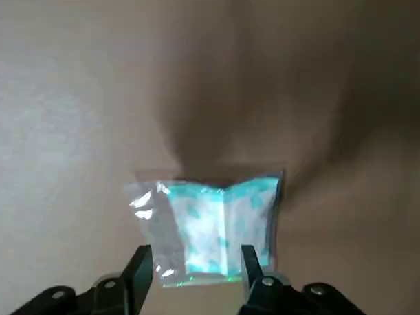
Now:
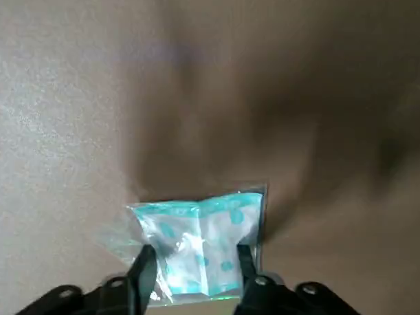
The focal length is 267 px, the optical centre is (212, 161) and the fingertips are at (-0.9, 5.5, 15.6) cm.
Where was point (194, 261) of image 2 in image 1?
[216, 242]
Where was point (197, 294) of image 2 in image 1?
[216, 274]
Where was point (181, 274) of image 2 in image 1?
[203, 254]
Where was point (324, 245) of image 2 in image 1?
[336, 227]
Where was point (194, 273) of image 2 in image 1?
[215, 253]
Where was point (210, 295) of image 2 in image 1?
[229, 275]
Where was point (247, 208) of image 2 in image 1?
[265, 193]
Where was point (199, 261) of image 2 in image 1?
[220, 242]
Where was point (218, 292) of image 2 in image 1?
[237, 272]
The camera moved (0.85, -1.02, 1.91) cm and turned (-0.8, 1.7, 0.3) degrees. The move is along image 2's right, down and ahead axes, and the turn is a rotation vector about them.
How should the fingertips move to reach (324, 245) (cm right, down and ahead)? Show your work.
Same point in image 1: (336, 227)
Lens distortion: small
Corrected for the turn = (336, 227) rotated by (0.8, -1.7, -0.3) degrees = (326, 222)
Shift in y = 222 - 245 = -23 px
Pixels from centre = 222 - 161 = 61 px
Depth = (focal length × move down - pixels from centre × move ahead) / shift = (267 × (-1.02) - 61 × 1.91) / (-23) = (-272.34 - 116.51) / (-23) = -388.85 / (-23) = 16.9 cm
Right of the camera = (x - centre x) × depth / focal length = (324 - 212) × 16.9 / 267 = 7.1 cm
Down from the camera = (y - centre y) × depth / focal length = (245 - 161) × 16.9 / 267 = 5.3 cm
Offset = (right, down, depth) - fingertips = (7.1, 5.3, 16.9) - (-0.9, 5.5, 15.6) = (8.0, -0.2, 1.3) cm
If I closed now, would that point be between the fingertips? no
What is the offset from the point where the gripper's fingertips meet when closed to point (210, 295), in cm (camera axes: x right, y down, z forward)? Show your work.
Same point in image 1: (229, 275)
Lens distortion: small
Corrected for the turn = (229, 275) rotated by (0.8, -1.7, -0.3) degrees = (222, 270)
Shift in y = 270 - 295 = -25 px
Pixels from centre = 270 - 161 = 109 px
Depth = (focal length × move down - pixels from centre × move ahead) / shift = (267 × (-1.02) - 109 × 1.91) / (-25) = (-272.34 - 208.19) / (-25) = -480.53 / (-25) = 19.2 cm
Right of the camera = (x - centre x) × depth / focal length = (210 - 212) × 19.2 / 267 = -0.1 cm
Down from the camera = (y - centre y) × depth / focal length = (295 - 161) × 19.2 / 267 = 9.6 cm
Offset = (right, down, depth) - fingertips = (-0.1, 9.6, 19.2) - (-0.9, 5.5, 15.6) = (0.8, 4.1, 3.6) cm
If I closed now, would that point be between the fingertips? no
